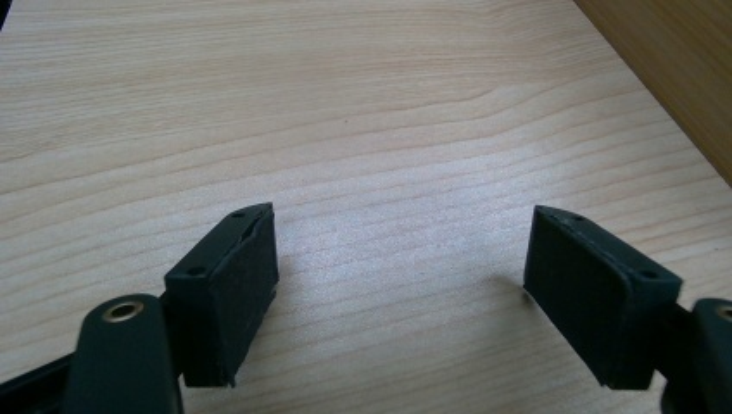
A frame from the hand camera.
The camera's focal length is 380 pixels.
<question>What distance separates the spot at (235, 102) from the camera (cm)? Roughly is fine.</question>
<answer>I'd say 14 cm.</answer>
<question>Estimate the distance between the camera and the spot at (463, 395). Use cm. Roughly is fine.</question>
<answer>Its depth is about 9 cm.</answer>
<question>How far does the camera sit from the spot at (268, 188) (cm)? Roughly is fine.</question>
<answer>Approximately 12 cm.</answer>
